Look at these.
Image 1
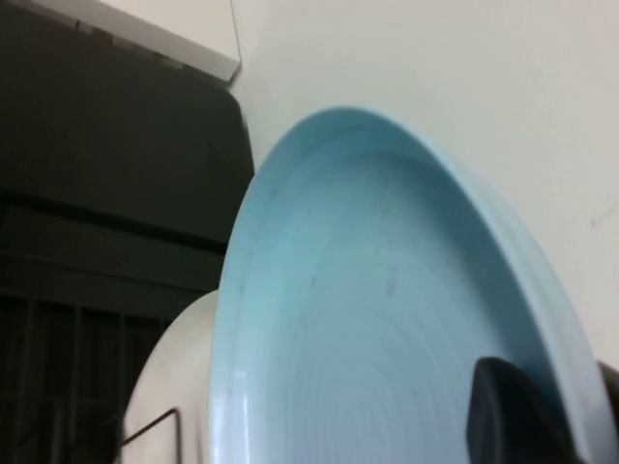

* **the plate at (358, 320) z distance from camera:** 21.0 cm
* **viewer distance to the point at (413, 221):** 17.9 cm
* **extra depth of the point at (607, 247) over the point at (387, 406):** 13.2 cm
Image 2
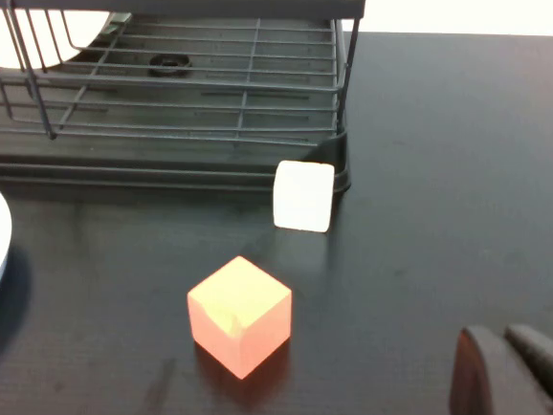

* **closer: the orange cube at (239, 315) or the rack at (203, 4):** the orange cube
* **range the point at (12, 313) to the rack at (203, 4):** 20.7 cm
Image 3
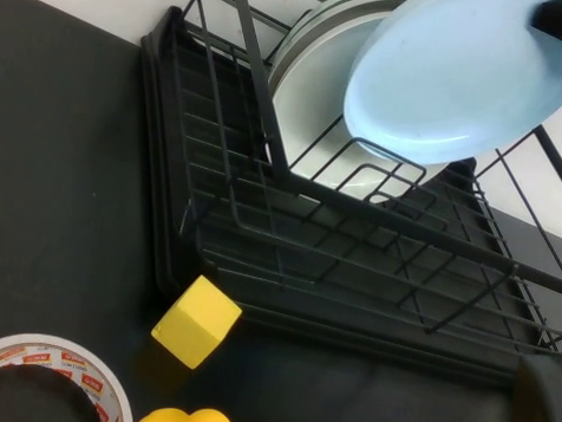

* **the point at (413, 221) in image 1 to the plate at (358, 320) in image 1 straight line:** 4.8 cm
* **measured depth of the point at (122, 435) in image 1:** 36.2 cm
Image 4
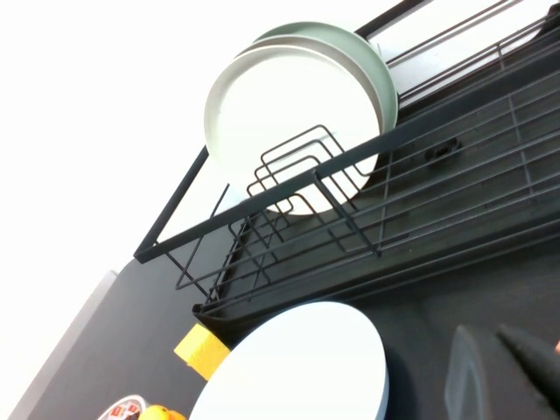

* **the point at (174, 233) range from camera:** 90.6 cm
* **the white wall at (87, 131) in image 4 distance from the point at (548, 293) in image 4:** 67.9 cm
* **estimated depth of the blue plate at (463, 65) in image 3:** 53.9 cm
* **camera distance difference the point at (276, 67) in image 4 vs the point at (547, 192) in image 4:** 11.3 cm
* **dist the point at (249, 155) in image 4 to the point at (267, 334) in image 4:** 20.3 cm
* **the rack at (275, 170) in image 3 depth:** 42.5 cm
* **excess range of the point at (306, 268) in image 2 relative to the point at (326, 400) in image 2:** 6.6 cm
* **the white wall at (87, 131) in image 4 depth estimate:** 81.4 cm
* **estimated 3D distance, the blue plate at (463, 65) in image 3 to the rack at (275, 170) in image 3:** 20.0 cm
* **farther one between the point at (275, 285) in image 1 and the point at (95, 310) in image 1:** the point at (95, 310) in image 1
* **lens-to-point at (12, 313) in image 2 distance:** 32.4 cm
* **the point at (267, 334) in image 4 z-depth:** 49.6 cm
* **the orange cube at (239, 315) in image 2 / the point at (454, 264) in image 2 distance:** 15.7 cm
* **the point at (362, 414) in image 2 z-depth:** 28.9 cm
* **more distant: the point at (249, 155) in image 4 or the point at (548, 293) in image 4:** the point at (249, 155) in image 4
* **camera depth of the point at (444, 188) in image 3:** 85.3 cm
